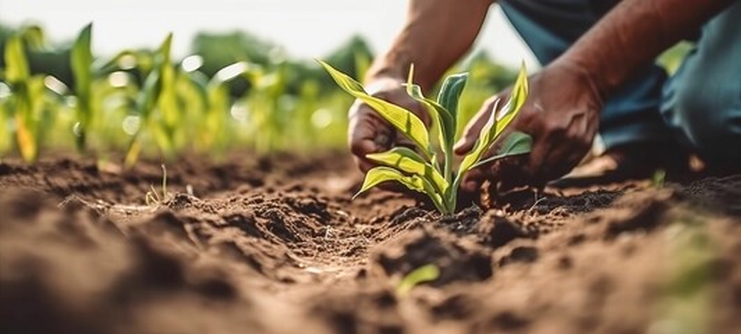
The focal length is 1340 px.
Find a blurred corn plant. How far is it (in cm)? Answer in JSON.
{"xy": [156, 107], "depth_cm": 364.3}
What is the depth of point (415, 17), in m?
2.818
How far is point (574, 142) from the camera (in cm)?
244.4
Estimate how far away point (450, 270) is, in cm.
172.7
